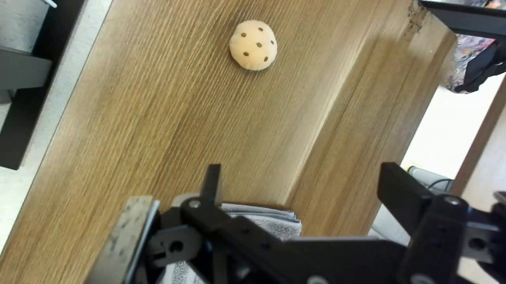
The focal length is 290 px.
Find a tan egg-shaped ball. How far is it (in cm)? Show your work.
Position in the image: (253, 43)
Endpoints: (253, 20), (253, 70)
Size in pixels = 70 - 20 = 50 px
True size ≈ 5.1 cm
Depth = focal length × true size / size in pixels = 290 × 5.1 / 50 = 29.6 cm
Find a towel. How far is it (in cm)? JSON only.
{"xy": [278, 221], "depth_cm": 39.6}
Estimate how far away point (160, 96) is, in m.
0.32
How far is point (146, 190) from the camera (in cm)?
33.1
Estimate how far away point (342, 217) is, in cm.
44.5
